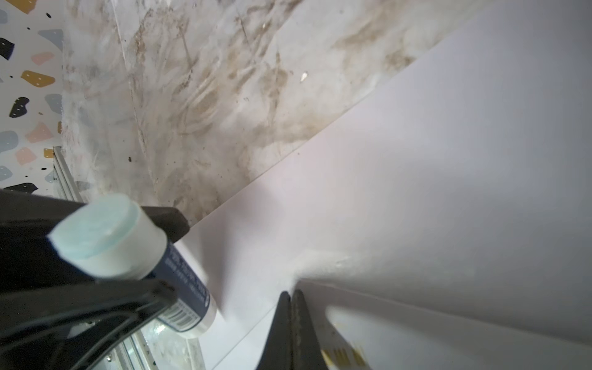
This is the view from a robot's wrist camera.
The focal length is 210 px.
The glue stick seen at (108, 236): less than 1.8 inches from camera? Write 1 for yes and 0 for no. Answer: 0
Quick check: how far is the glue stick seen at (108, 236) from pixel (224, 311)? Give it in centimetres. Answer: 9.3 centimetres.
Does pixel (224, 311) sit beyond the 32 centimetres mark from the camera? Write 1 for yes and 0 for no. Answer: 0
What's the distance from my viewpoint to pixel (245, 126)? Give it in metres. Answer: 0.113 metres.
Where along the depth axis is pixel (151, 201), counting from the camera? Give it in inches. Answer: 7.3 inches.
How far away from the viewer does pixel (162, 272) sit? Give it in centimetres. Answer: 8.1 centimetres.
